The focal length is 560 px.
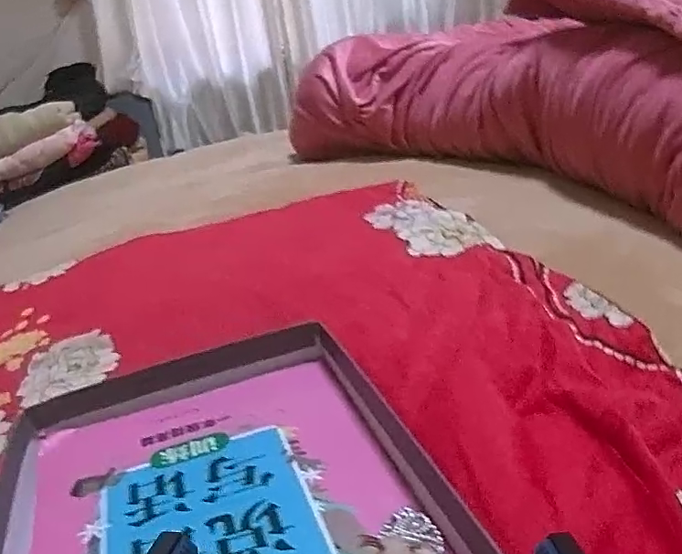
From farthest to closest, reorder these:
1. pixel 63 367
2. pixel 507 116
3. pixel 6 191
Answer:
pixel 6 191, pixel 507 116, pixel 63 367

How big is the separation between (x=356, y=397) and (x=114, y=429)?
16.4cm

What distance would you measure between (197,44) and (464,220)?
2.450 m

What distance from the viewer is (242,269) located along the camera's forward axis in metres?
0.605

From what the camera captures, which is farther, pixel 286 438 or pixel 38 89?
pixel 38 89

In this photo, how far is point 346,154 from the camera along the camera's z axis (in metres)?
1.168

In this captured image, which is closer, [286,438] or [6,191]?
[286,438]

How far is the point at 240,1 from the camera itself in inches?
103.04

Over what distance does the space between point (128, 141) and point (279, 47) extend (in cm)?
95.3

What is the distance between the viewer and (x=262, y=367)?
1.262ft

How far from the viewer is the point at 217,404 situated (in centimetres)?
36.1

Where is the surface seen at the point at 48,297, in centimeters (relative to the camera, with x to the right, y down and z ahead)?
(-36.4, 1.1, 64.0)

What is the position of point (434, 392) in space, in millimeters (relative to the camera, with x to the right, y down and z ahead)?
(56, 68, 327)

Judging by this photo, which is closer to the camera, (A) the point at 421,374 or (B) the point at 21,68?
(A) the point at 421,374

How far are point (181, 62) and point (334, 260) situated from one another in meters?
2.454

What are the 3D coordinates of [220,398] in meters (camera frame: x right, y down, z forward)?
(-0.081, 0.079, 0.367)

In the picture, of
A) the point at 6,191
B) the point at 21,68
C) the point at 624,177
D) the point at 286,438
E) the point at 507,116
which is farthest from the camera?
the point at 21,68

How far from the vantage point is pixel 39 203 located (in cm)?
156.3

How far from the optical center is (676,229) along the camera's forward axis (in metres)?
0.554

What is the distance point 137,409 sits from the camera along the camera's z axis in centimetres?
36.2

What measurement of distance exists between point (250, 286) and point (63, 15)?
2678 millimetres

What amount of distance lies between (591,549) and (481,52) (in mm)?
931

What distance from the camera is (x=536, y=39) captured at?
79.9cm
